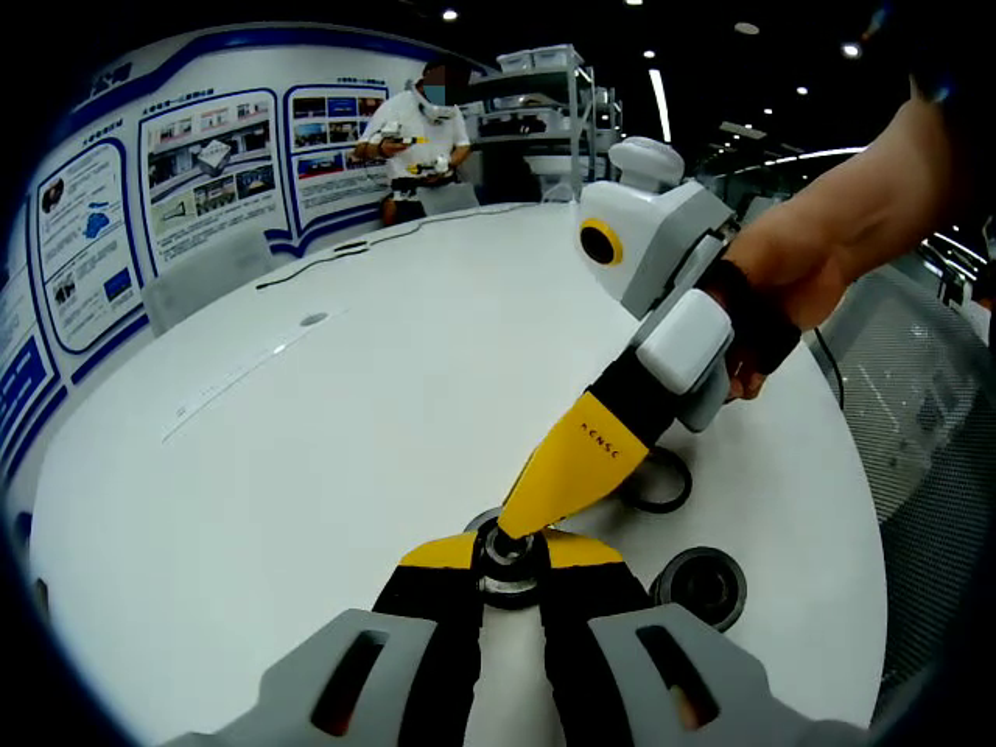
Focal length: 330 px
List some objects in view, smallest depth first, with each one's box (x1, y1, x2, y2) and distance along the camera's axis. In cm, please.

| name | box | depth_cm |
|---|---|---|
| black ring | [649, 546, 747, 632] | 9.6 |
| black ring | [473, 517, 549, 582] | 11.0 |
| black ring | [619, 447, 693, 515] | 17.5 |
| white chair | [417, 184, 479, 216] | 140.7 |
| white plastic bin | [479, 107, 570, 134] | 186.1 |
| white plastic bin | [524, 156, 574, 202] | 215.8 |

